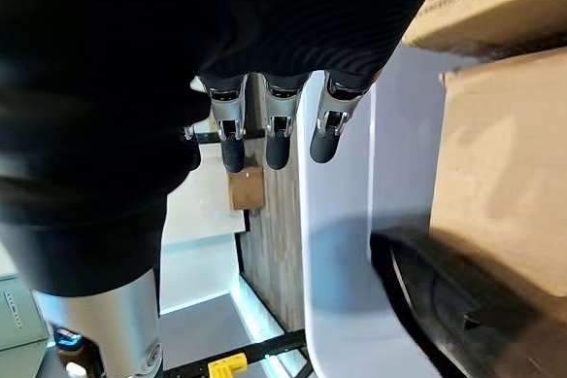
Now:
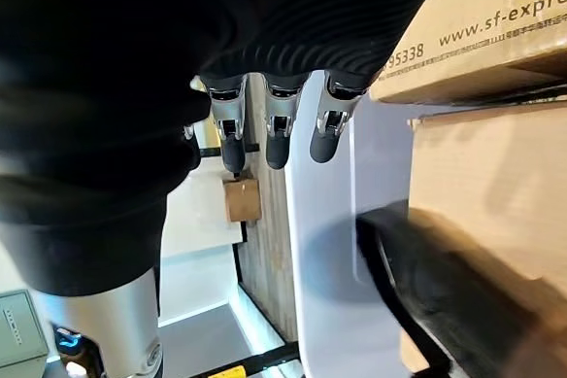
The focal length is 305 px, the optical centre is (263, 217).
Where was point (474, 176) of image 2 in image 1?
[521, 134]
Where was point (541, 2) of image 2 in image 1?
out of view
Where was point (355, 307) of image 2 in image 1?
[368, 290]
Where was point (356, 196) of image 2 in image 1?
[375, 167]
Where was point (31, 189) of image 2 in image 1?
on the gripper
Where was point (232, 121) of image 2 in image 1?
on the gripper
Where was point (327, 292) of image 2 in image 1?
[339, 273]
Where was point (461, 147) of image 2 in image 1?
[507, 100]
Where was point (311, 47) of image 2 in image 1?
on the gripper
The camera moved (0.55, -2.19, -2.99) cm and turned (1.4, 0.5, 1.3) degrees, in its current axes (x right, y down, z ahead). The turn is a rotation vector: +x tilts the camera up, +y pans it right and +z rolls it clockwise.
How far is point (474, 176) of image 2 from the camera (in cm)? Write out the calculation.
Same point in image 1: (521, 134)
Lens distortion: small
Without the rotation = (521, 134) rotated by (-1.4, -0.5, -1.3) degrees = (513, 137)
Disparity in x = 513 - 474 = 39 px
Pixels from centre = 513 - 263 = 250 px
Depth = (focal length * move right - pixels from centre * move ahead) / disparity = (305 * 0.55 - 250 * (-2.99)) / 39 = (167.75 - (-747.5)) / 39 = 915.25 / 39 = 23.5 cm
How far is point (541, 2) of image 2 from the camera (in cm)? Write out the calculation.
Same point in image 1: out of view, so can't triangulate
Depth by eye: about 13.2 cm
